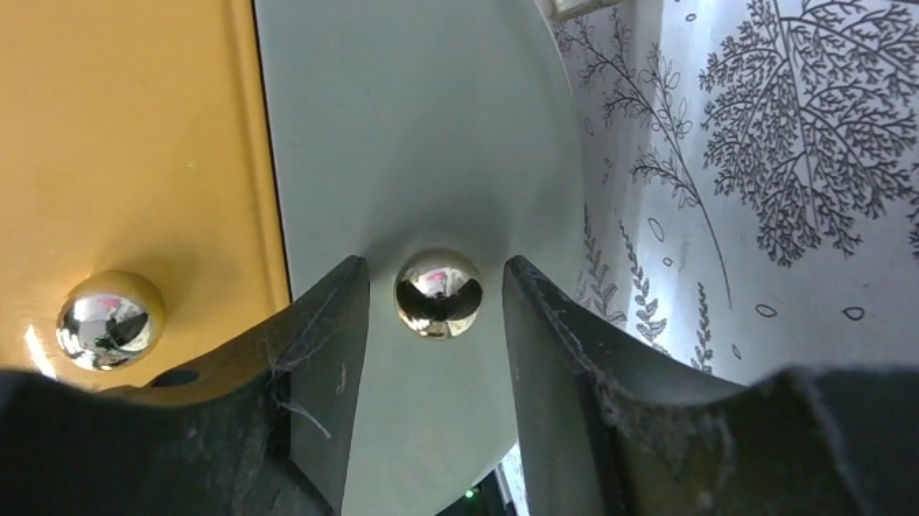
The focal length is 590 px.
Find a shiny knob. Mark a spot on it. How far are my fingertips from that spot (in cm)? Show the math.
Where the fingertips would meet: pixel (435, 267), depth ≈ 14.9 cm
Shiny knob: pixel (108, 328), depth ≈ 13.0 cm
Ahead = object depth - fingertip depth = 13.0 - 14.9 = -1.9 cm
Right of the fingertips ≈ -7.2 cm
Down from the fingertips ≈ 1.1 cm
Distance = √(ahead² + right² + down²) = √((-1.9)² + (-7.2)² + 1.1²) = 7.5 cm
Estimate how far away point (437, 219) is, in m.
0.15
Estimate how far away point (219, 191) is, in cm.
13.4
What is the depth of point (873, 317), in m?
0.09
